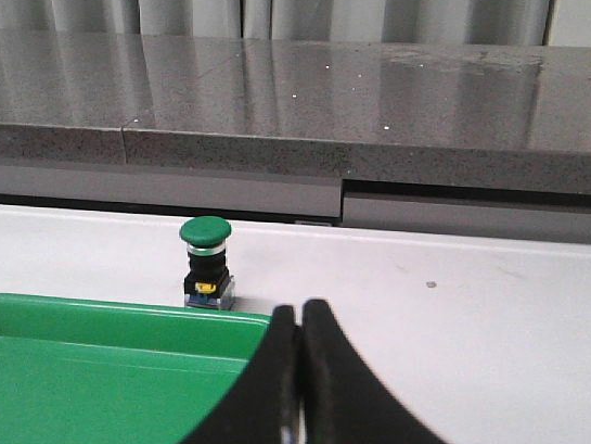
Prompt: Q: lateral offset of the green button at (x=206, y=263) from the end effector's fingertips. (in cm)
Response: Should be 7.1 centimetres left.

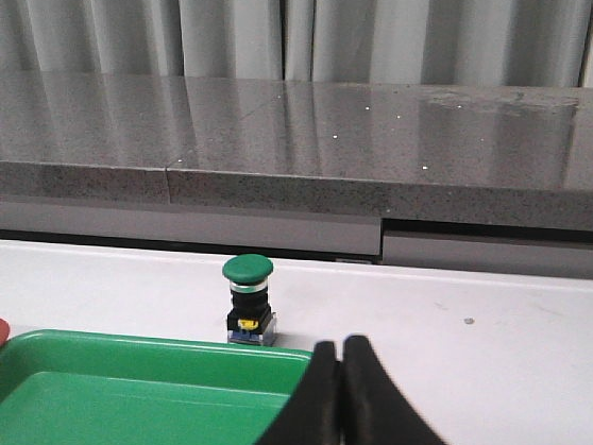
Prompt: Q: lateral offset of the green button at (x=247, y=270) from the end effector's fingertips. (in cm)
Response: Should be 7.2 centimetres left.

